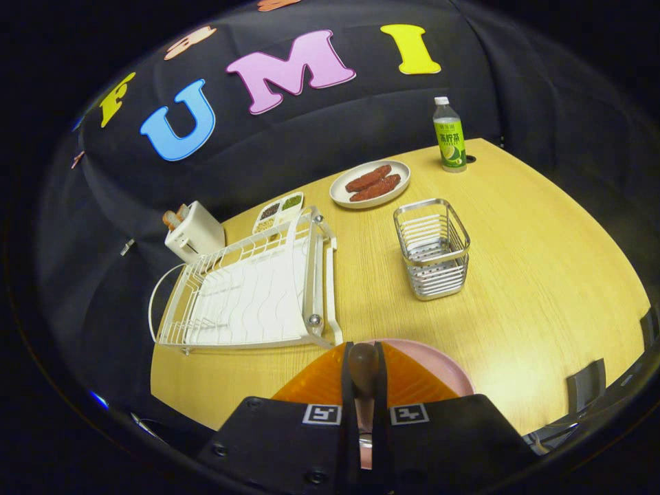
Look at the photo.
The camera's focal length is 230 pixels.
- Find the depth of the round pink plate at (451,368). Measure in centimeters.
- Approximately 18.4 centimeters.
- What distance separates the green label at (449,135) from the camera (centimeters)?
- Maybe 36.7 centimeters.
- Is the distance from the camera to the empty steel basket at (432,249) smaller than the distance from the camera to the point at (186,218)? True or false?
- True.
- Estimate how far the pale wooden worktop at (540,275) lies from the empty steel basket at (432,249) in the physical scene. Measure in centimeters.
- Around 17.5 centimeters.
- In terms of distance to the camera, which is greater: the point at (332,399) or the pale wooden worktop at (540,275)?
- The pale wooden worktop at (540,275).
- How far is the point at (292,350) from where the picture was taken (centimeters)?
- 30.3 centimeters or so.
